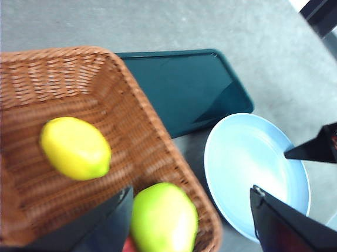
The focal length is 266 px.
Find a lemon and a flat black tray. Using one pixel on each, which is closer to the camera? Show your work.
Lemon: pixel (74, 148), depth ≈ 27.1 cm
Flat black tray: pixel (176, 88), depth ≈ 46.3 cm
Comparison: 27.1 < 46.3
Closer to the camera: lemon
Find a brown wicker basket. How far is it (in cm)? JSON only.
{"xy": [70, 76], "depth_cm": 34.2}
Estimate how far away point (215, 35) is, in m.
0.613
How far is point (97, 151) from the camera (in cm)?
28.1
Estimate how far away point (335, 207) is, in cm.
53.7
